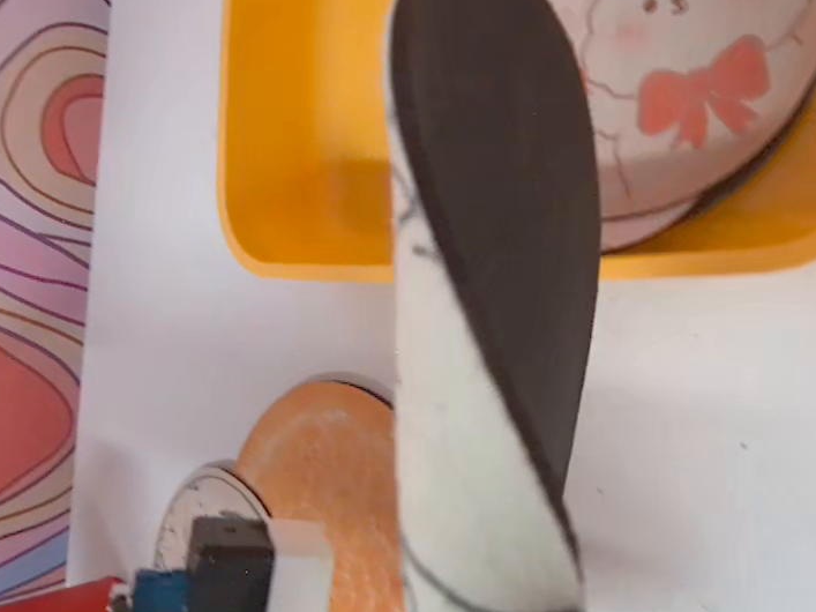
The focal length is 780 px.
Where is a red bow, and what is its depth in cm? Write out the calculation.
Location: (678, 97)
Endpoints: (639, 125), (768, 75)
Size in pixels = √((768 - 639)² + (125 - 75)²) = 138 px
True size ≈ 5.3 cm
Distance from the camera = focal length × true size / size in pixels = 780 × 5.3 / 138 = 30.0 cm
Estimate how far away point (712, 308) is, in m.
0.330
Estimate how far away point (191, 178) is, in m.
0.587
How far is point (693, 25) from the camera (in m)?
0.318
